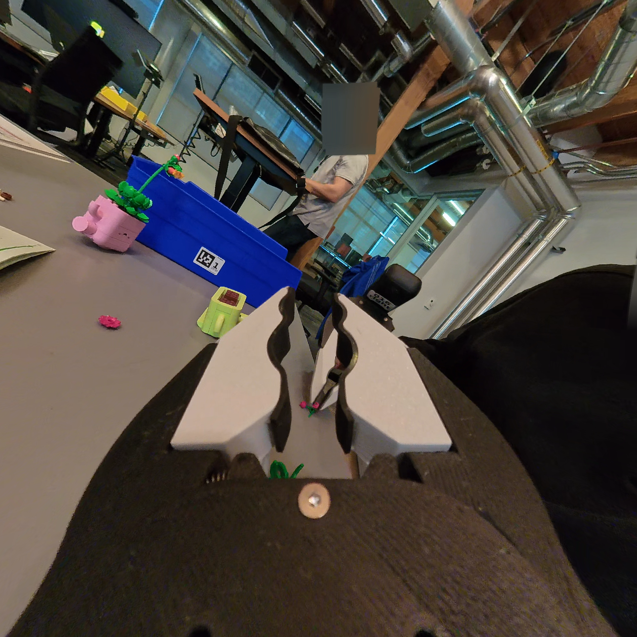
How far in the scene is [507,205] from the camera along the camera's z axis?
2.925 meters

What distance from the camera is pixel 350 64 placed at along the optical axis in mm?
3728

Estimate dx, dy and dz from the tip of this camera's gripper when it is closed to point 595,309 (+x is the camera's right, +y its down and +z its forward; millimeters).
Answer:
(293, 5, 130)

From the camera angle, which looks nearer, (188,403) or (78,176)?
(188,403)

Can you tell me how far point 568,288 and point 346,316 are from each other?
1.172 feet

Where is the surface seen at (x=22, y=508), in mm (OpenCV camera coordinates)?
(-121, 78, 109)

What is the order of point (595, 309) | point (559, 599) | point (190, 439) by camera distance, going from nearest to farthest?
point (559, 599)
point (190, 439)
point (595, 309)

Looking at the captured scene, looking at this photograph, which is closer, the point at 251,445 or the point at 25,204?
the point at 251,445

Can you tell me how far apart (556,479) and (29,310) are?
1.396 ft

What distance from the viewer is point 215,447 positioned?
6.3 centimetres

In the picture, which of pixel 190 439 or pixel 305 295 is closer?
pixel 190 439

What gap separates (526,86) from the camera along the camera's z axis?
2.378 metres

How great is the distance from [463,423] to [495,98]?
9.472ft

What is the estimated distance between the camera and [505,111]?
2063 mm

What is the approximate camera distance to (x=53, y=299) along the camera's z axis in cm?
20.8

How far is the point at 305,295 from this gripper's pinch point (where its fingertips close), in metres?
1.995

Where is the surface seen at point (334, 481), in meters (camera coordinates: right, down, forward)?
(0.003, 0.033, 0.054)

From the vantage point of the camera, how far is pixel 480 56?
2.125 meters

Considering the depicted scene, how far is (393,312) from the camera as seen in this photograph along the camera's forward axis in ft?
10.816

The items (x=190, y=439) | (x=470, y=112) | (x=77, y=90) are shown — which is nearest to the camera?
(x=190, y=439)

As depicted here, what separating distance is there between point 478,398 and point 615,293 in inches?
6.89

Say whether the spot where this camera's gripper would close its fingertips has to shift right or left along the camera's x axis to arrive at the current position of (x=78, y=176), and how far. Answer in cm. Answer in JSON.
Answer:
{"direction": "left", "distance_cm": 41.8}

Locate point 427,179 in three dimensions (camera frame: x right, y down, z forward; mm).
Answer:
(1733, -2220, 4264)

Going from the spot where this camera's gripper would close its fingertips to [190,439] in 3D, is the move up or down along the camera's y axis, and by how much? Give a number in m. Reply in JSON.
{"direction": "down", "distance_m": 0.044}

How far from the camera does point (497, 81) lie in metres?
1.956

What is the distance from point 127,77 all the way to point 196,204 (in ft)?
20.323

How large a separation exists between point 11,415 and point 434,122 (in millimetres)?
3531
